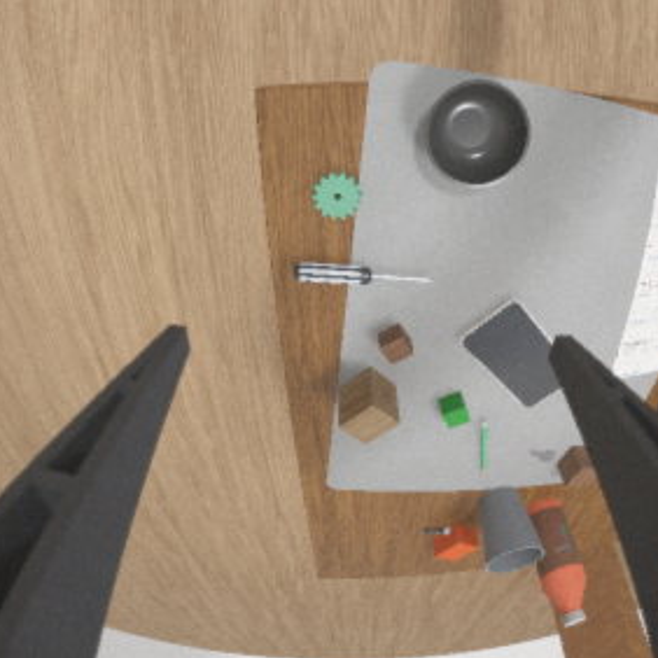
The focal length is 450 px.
is the block located at x=395, y=344 nearer to camera compared to the pencil located at x=484, y=444
Reply YES or NO.
Answer:
YES.
is the bowl located at x=477, y=134 nearer to camera compared to the screwdriver located at x=341, y=274
Reply YES or NO.
Answer:
YES.
is the point at x=626, y=313 nearer to camera compared to the point at x=199, y=150
Reply YES or NO.
Answer:
YES.
is the point at x=173, y=31 nearer to camera compared to the cube located at x=453, y=409
Reply YES or NO.
Answer:
NO.
is the phone located at x=514, y=351 nearer to camera compared to the gear located at x=337, y=187
Reply YES or NO.
Answer:
NO.
is the point at x=649, y=57 nearer to camera compared to the point at x=3, y=351
Reply YES or NO.
Answer:
YES.
The point at x=50, y=367 is how far from the camera? Roughly is fine.
Answer:
134 cm.
Find out if the point at x=570, y=584 is farther than 20 cm from the camera
Reply YES or NO.
Answer:
YES.
